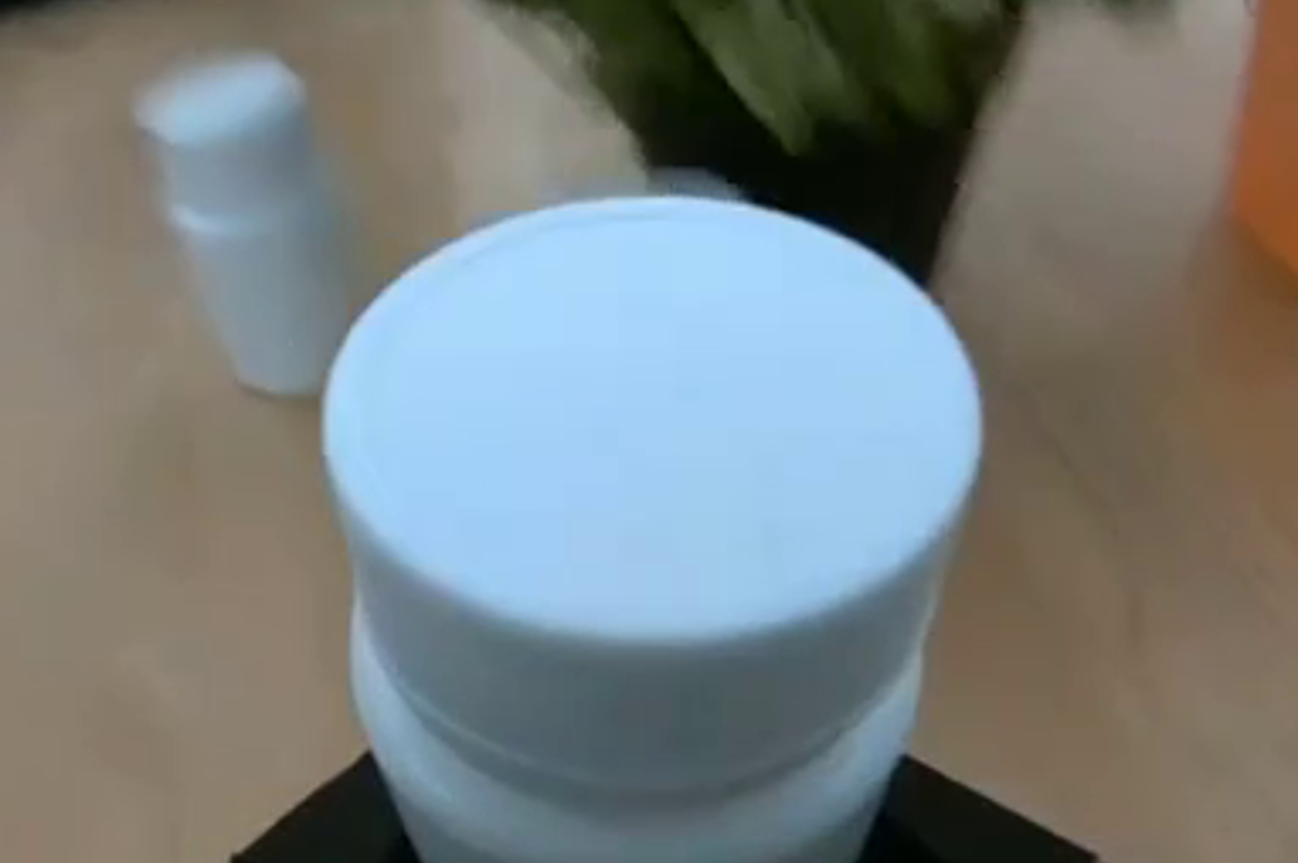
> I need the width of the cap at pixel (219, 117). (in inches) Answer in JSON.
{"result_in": 1.3}
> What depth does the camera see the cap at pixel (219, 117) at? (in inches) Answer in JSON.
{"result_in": 9.3}
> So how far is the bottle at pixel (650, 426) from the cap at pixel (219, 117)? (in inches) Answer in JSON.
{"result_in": 8.4}
